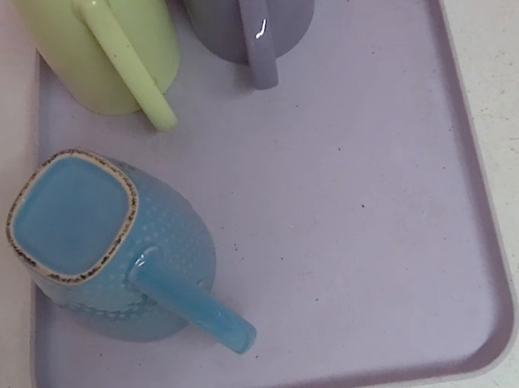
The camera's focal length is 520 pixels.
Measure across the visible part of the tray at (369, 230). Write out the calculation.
Actual size ~ 27.7 cm
Edge pixels: (35, 145), (462, 86)
Size in the image = sqrt((462 - 35)**2 + (145 - 86)**2) = 431 px
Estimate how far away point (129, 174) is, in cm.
21.7
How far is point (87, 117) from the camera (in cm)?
34.0
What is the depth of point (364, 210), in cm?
30.7
